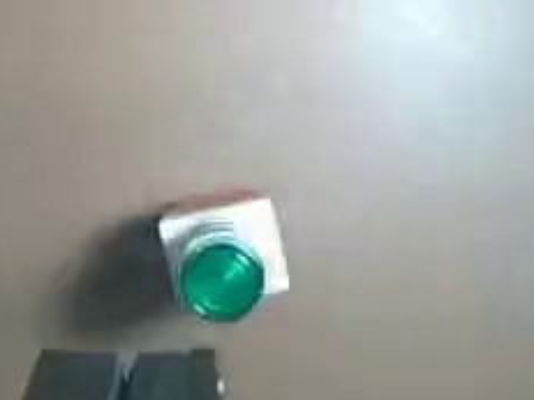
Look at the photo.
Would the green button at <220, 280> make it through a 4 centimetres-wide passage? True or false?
true

